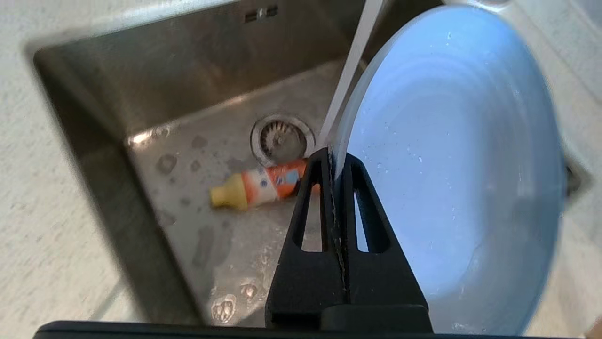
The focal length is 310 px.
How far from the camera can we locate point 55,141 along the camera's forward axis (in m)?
0.26

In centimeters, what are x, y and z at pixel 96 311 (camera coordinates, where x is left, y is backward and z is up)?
(15.8, -22.9, -10.6)

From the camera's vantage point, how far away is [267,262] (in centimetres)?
47.2

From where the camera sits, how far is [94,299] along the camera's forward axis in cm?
23.1

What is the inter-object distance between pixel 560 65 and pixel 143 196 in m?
0.64

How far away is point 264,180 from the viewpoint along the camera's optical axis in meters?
0.46

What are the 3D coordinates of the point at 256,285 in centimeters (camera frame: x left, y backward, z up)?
(7.0, -45.8, -17.1)

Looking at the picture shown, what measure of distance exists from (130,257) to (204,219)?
19.7 centimetres

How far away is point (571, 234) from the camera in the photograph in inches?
13.93

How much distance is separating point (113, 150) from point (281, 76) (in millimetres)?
299

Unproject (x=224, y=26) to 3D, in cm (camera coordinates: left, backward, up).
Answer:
(9.9, -38.1, 18.4)

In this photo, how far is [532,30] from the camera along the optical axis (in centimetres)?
44.1

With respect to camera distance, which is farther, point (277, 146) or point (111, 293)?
point (277, 146)

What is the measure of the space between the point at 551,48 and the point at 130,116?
0.62 meters

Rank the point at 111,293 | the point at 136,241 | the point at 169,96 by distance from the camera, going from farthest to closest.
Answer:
the point at 169,96 > the point at 136,241 > the point at 111,293

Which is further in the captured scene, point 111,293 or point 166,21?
point 166,21

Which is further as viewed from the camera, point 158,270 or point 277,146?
point 277,146

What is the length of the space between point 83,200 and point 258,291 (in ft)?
0.93

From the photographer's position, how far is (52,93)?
291 millimetres

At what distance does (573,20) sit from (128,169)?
0.67m

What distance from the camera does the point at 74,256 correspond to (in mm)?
237

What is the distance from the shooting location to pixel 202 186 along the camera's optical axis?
0.49 metres

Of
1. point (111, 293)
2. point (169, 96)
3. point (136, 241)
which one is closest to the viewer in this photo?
point (111, 293)
